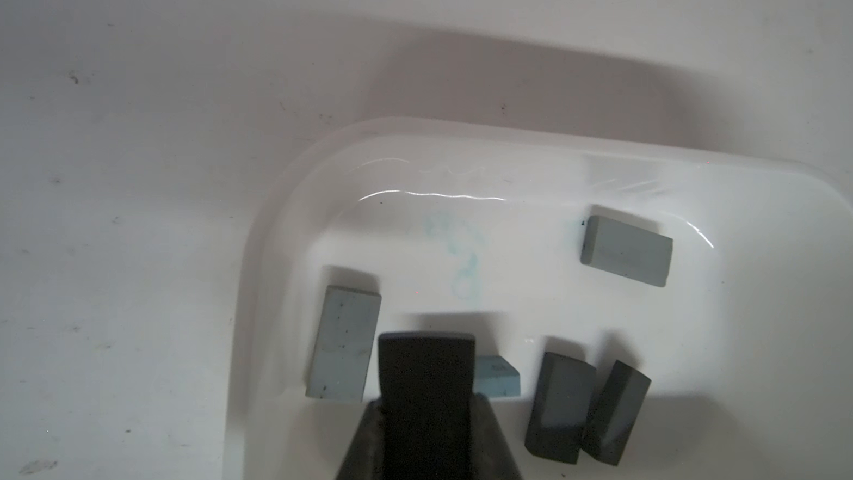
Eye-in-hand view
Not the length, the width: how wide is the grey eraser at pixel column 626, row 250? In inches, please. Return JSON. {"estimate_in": 1.0}
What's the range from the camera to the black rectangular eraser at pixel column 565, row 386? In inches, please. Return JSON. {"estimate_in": 7.0}
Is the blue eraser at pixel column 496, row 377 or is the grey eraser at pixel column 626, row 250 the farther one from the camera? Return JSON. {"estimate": "grey eraser"}
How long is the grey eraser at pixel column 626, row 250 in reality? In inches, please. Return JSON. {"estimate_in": 1.9}
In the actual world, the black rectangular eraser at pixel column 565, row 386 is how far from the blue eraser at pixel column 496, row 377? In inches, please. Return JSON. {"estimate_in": 1.8}
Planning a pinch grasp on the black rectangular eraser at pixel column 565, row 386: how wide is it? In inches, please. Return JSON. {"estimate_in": 1.0}
